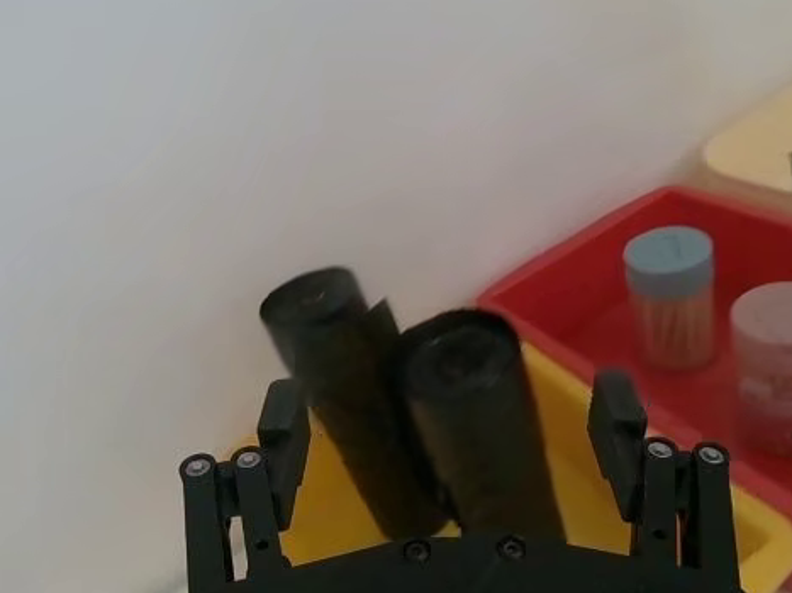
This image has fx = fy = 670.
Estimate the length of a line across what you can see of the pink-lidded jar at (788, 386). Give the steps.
Actual size ~ 9.0 cm
Opposite edges: (788, 282), (788, 454)
Apparent size = 454 - 282 = 172 px
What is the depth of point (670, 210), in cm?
47.5
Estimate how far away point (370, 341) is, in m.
0.286
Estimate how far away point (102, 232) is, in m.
0.322
